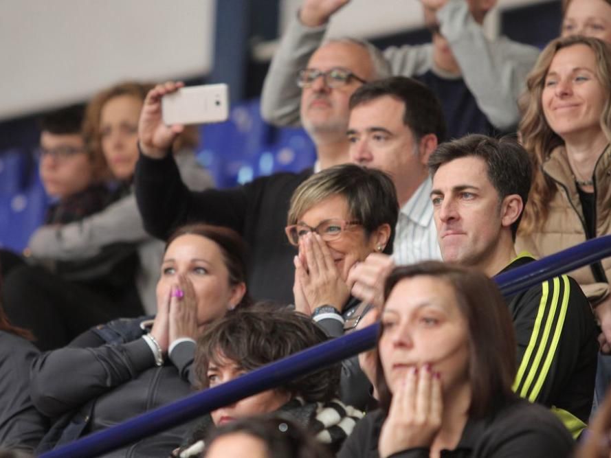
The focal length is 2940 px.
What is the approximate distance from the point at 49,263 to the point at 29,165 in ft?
16.7

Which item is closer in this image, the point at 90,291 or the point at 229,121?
the point at 90,291

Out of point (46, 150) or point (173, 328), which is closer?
point (173, 328)

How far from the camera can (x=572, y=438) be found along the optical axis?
15.0 feet

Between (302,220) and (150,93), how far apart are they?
140 cm

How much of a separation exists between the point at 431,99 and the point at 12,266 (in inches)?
85.7

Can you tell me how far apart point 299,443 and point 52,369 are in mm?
2555

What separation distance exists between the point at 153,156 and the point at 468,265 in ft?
6.86

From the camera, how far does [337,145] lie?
843 cm

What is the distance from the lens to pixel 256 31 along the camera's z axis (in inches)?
540

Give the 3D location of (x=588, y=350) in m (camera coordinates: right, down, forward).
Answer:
(0.56, 0.24, 5.80)

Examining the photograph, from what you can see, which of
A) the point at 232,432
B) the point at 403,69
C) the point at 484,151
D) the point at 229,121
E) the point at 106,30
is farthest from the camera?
the point at 106,30

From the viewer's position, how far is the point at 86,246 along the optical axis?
960cm

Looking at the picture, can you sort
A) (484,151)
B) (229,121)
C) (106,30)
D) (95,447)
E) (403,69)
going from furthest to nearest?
(106,30) → (229,121) → (403,69) → (484,151) → (95,447)

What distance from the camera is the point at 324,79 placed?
8.45m

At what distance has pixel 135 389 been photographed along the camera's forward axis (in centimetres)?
666

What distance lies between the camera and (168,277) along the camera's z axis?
7.08 meters

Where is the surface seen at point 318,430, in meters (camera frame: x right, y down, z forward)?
(0.02, 0.38, 5.50)

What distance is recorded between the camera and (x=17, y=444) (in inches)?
263

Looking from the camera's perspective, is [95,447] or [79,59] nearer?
[95,447]

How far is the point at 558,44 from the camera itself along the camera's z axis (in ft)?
24.3

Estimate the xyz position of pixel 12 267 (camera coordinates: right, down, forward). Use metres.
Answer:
(-0.95, 0.12, 9.51)

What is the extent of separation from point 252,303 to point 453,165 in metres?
0.95
